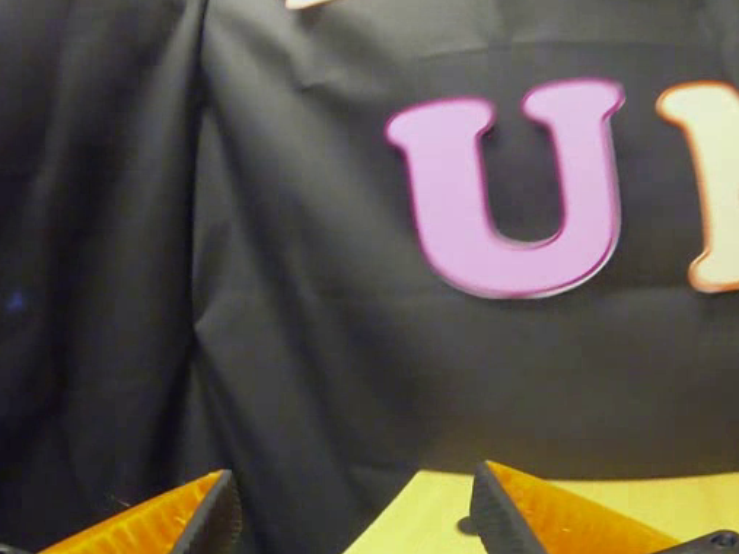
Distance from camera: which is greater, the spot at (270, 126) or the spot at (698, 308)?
spot at (270, 126)
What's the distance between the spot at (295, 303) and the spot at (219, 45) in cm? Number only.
55.6
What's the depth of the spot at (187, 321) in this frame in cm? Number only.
77.1
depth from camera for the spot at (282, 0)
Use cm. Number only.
68.7
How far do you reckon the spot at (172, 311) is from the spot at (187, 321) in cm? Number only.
4.3
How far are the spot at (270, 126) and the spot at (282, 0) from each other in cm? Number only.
29.0
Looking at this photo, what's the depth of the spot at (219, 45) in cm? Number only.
73.2
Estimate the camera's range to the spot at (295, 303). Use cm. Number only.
72.6
